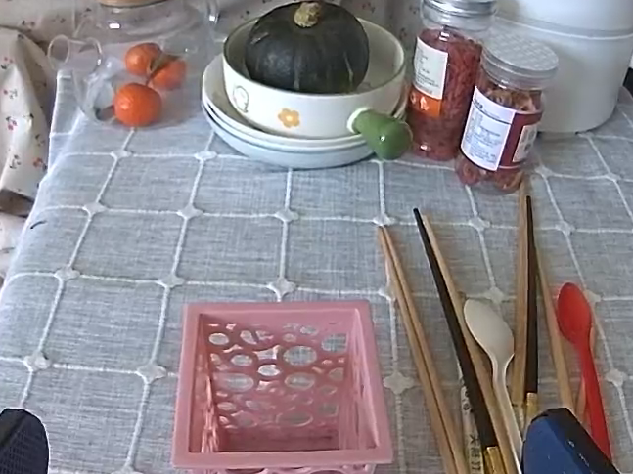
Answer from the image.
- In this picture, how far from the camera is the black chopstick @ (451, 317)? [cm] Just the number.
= 36.6
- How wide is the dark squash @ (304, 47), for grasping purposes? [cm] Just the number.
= 9.7
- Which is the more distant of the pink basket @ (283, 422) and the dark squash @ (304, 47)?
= dark squash
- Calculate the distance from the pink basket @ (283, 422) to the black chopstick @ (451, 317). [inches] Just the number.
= 5.2
